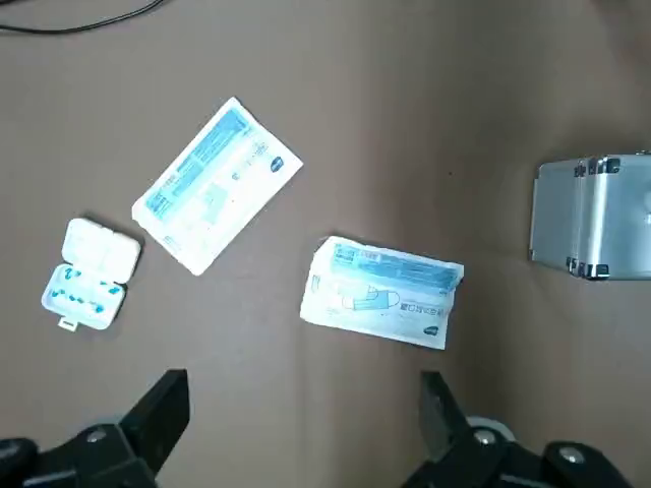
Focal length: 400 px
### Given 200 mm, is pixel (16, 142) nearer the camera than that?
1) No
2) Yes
1)

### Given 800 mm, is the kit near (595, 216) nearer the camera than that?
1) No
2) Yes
2)

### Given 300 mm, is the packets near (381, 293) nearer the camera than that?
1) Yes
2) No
2)

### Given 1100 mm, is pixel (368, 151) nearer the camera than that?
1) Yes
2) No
1)

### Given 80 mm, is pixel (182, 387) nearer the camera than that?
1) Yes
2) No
2)

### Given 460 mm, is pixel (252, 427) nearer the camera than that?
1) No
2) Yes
1)

